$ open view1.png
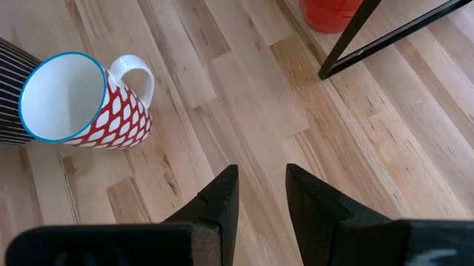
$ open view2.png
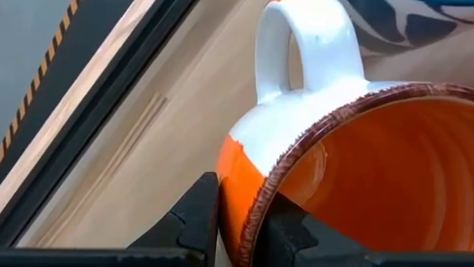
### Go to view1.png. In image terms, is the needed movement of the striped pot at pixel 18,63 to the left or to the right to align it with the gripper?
right

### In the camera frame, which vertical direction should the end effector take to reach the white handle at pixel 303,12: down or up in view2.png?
up

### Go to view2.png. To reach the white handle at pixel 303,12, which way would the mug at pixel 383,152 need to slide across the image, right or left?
left

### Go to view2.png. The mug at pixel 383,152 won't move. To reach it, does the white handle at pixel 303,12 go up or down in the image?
down

